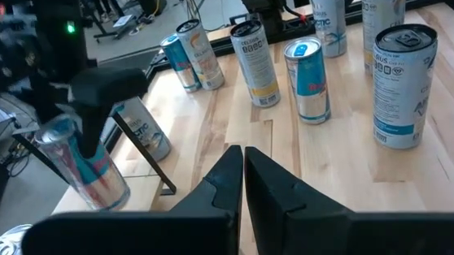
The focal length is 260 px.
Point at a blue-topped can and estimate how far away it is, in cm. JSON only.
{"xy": [303, 53], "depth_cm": 36.2}
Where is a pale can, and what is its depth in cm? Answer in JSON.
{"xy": [247, 32], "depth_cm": 42.4}
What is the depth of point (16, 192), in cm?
213.8
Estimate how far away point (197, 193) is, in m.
0.066
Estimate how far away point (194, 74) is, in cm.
61.8
